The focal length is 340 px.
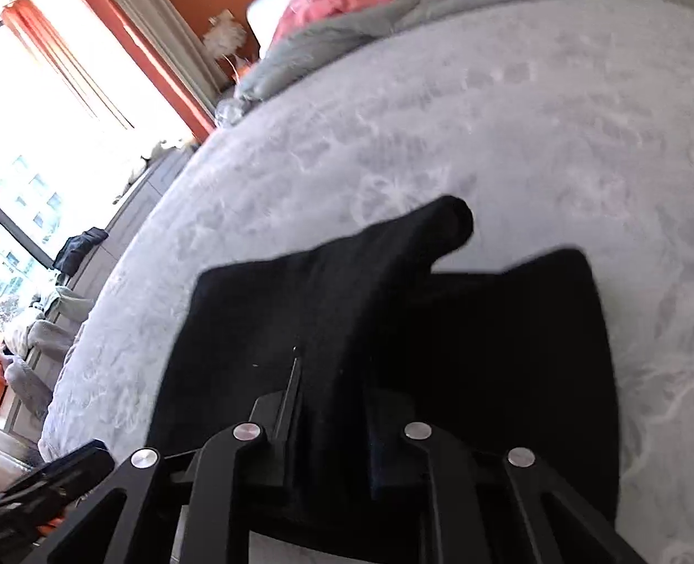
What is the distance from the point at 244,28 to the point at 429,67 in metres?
1.899

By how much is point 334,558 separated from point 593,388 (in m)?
0.178

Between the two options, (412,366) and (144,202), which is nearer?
(412,366)

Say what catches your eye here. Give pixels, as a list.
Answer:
- window ledge [106, 254]

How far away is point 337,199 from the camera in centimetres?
39.3

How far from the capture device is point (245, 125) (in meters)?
0.863

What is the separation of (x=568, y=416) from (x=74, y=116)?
2704mm

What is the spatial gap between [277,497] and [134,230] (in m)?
1.844

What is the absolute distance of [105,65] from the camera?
4.849ft

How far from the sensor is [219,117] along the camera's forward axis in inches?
42.32

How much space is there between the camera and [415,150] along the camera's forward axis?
386mm

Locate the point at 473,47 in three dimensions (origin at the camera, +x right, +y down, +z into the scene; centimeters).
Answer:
(26.7, -48.0, 54.6)

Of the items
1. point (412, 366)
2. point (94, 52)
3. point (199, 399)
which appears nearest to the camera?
point (412, 366)

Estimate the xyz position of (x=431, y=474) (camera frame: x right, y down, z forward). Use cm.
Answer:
(1.8, 4.1, 6.3)

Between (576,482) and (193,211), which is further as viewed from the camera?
(193,211)

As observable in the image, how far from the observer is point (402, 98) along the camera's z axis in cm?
50.6

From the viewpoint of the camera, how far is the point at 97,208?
1679 millimetres

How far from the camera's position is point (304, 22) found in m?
1.024
